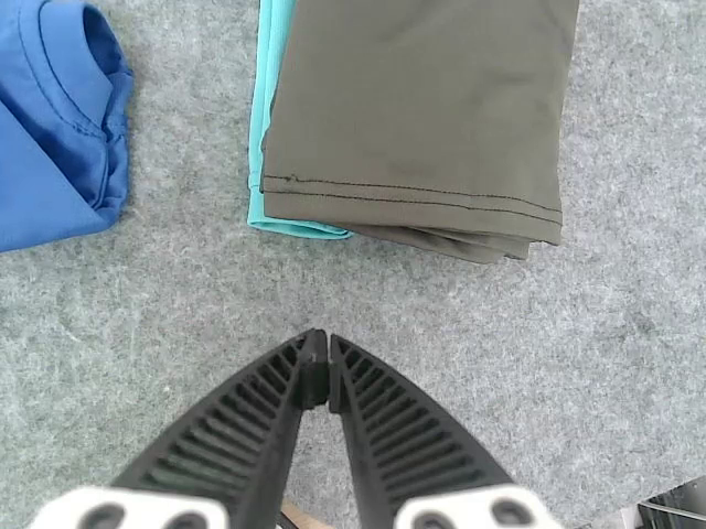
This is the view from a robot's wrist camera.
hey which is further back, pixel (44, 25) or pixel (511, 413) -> Pixel (511, 413)
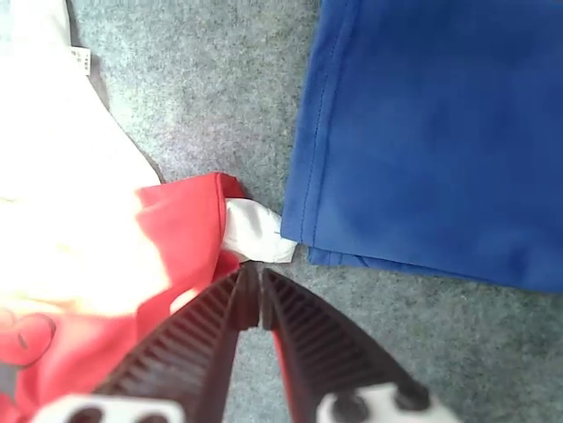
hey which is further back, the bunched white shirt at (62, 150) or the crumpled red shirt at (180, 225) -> The bunched white shirt
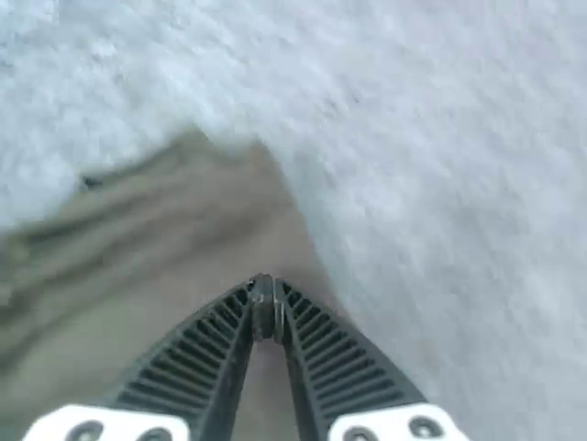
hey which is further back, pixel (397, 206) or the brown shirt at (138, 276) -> Pixel (397, 206)
